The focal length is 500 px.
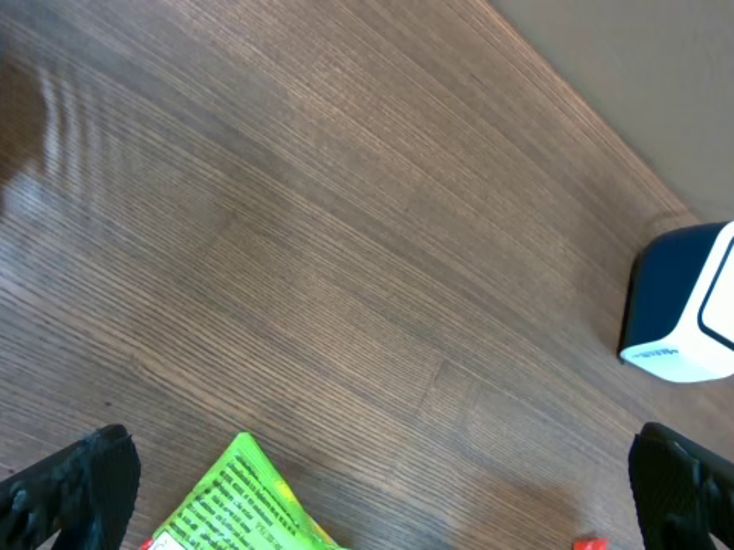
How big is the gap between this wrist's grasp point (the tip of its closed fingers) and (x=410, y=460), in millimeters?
232

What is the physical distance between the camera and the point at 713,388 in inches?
17.97

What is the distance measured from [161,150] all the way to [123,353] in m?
0.111

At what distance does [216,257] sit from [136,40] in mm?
130

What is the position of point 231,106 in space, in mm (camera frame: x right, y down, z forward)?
(-80, -101, 300)

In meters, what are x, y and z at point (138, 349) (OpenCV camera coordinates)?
(-0.116, 0.038, 0.257)

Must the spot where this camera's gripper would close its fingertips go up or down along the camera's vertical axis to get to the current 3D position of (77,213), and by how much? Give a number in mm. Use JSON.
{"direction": "up", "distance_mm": 65}

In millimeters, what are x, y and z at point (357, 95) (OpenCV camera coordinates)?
(-6, -122, 339)

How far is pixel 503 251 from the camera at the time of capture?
0.372 meters

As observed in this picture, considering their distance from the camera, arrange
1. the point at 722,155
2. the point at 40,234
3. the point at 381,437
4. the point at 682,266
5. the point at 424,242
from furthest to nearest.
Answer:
the point at 722,155
the point at 682,266
the point at 424,242
the point at 381,437
the point at 40,234

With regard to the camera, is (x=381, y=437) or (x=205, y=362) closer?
(x=205, y=362)

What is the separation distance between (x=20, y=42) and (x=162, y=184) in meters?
0.096

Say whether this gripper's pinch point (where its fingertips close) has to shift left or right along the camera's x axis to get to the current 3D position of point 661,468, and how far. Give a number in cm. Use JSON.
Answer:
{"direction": "right", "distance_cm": 4.8}

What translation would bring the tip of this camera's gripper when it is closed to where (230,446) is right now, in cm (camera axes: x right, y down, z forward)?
(-6.9, 4.9, 14.7)

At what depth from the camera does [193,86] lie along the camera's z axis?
0.958ft

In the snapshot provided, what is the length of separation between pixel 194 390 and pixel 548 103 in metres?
0.359

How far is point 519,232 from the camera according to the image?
382 mm

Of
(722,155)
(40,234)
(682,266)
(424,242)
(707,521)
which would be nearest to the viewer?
(707,521)

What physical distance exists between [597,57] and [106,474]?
457 mm

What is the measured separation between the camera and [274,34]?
1.051 feet

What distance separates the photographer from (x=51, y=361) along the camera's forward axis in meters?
0.240

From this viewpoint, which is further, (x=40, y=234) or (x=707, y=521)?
(x=40, y=234)

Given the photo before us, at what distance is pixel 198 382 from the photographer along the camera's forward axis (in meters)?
0.266

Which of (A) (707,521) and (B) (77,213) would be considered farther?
(B) (77,213)

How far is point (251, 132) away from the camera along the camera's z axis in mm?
302

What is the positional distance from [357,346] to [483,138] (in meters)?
0.194

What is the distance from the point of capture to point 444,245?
349 mm
